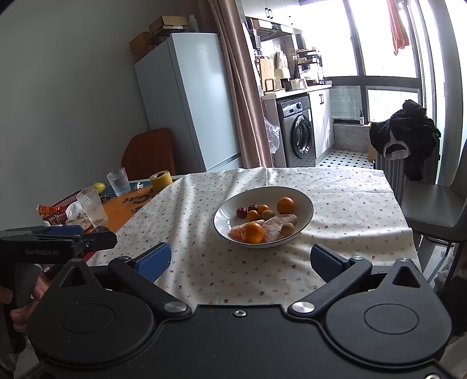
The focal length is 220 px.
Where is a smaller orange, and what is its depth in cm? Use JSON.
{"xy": [252, 232], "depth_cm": 37.9}
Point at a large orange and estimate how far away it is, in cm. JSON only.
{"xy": [286, 205], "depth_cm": 44.8}
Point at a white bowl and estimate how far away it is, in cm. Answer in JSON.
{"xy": [226, 219], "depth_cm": 47.3}
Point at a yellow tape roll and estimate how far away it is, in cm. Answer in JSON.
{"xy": [161, 179], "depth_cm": 74.0}
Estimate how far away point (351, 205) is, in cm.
44.2
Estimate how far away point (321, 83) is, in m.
2.40
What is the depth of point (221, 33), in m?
1.14
